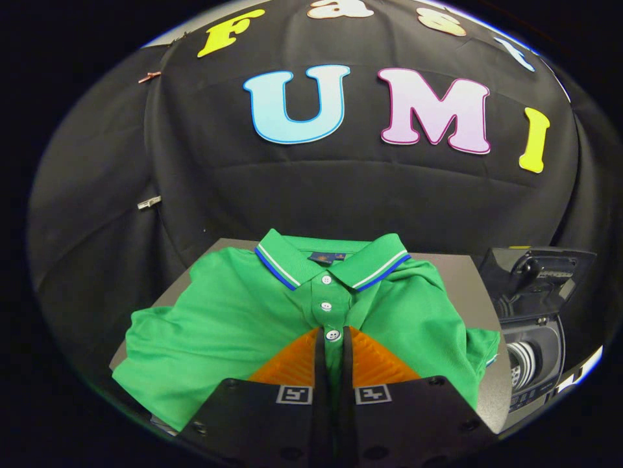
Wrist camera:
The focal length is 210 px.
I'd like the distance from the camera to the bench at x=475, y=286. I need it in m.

Approximately 0.186 m.

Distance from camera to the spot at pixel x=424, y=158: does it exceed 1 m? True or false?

false

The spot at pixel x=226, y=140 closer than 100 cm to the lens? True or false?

true

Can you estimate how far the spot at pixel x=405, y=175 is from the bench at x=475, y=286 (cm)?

About 51.2 cm, straight-line.

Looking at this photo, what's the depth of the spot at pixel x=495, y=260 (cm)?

23.4 cm, roughly.

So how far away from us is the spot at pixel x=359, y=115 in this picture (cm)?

52.9 cm or so.

